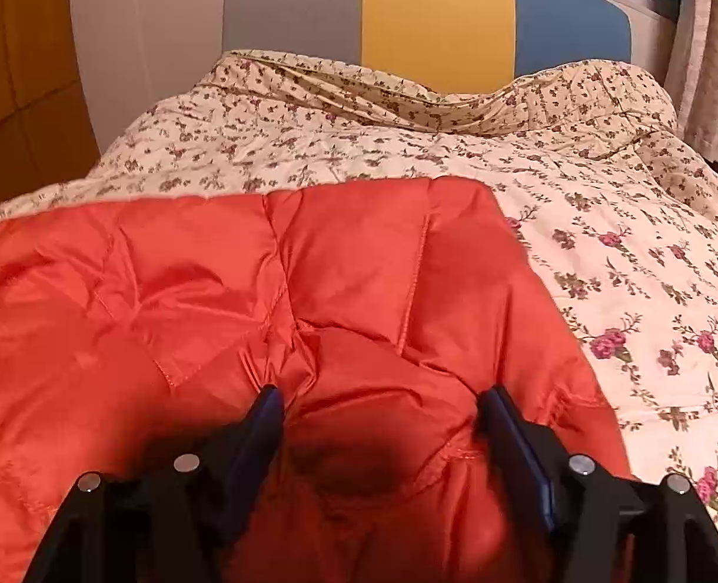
Input: Please report the distance between the lens and the spot at [381, 307].
Output: It's 5.4 inches away.
Input: Give the depth of the spot at [429, 528] relative to the camera.
Output: About 3.4 inches from the camera.
Input: In three-dimensional space, how far apart are the spot at [442, 6] and the spot at [604, 358]?
Output: I get 35.3 inches.
Input: Tell me the distance from the viewpoint to the spot at [281, 2].
Output: That's 27.7 inches.
Input: What's the 3D distance the spot at [281, 2] to the spot at [381, 307]?
Output: It comes to 38.2 inches.
Input: From this vantage point, how far off is the spot at [160, 452]?
Output: That's 4.0 inches.
Input: How far away from the viewer does the spot at [188, 162] sit?
Output: Somewhere near 20.2 inches.
